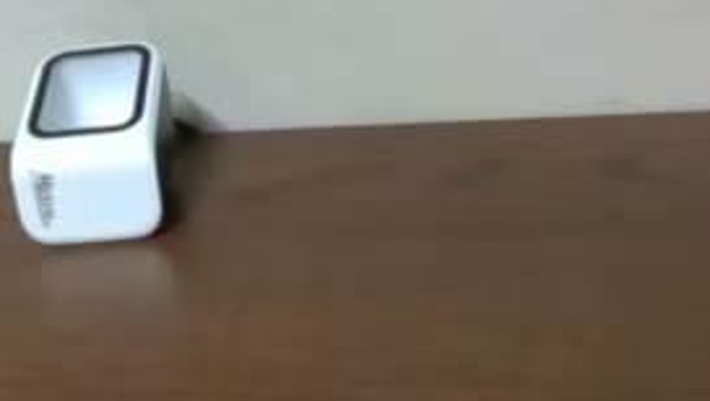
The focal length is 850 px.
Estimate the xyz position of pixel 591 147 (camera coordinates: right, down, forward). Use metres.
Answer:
(0.148, -0.033, 0.565)

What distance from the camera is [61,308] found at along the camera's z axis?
0.44 metres

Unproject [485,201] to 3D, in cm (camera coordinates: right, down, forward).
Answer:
(7.5, 0.1, 51.2)

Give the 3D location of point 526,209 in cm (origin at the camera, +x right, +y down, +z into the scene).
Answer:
(9.6, 0.6, 50.2)

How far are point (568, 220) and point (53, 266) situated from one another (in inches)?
11.64

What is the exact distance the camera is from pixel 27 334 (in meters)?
0.42

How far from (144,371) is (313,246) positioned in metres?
0.13

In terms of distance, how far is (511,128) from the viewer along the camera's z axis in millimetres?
600

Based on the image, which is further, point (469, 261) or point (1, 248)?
point (1, 248)

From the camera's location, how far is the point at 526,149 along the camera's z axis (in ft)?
1.87

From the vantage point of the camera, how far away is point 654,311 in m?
0.41

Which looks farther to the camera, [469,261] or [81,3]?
[81,3]

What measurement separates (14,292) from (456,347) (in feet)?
0.81

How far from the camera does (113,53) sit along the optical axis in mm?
536

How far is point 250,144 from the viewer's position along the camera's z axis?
61.2 cm

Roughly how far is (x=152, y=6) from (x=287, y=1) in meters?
0.10

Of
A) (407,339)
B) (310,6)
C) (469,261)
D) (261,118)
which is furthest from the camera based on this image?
(261,118)

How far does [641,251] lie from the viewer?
0.45 m

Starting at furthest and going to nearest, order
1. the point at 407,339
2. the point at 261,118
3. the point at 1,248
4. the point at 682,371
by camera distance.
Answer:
the point at 261,118 > the point at 1,248 > the point at 407,339 > the point at 682,371

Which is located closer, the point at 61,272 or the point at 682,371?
the point at 682,371

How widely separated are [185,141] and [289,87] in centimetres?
8.8

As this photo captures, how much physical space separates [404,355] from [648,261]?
0.14 m

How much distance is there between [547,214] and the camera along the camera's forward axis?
1.621 ft
